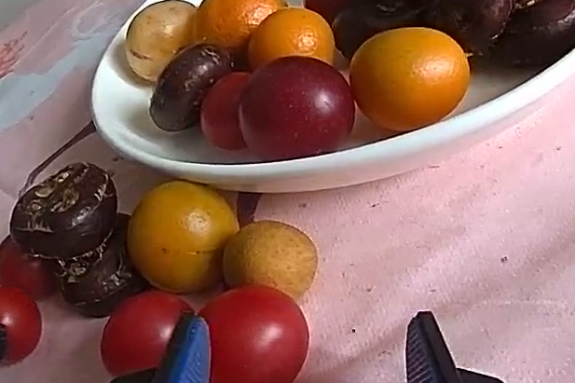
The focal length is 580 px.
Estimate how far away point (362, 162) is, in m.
0.159
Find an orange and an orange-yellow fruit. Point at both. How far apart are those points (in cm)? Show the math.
Orange: at (406, 75), depth ≈ 18.1 cm
Orange-yellow fruit: at (293, 34), depth ≈ 21.9 cm
Gap across the image ≈ 4.5 cm
Depth gap = 21.9 − 18.1 = 3.8 cm
Distance = √(gap across the image² + depth gap²) = √(4.5² + 3.8²) = 5.9 cm
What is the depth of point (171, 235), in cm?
17.3
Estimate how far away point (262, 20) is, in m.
0.243
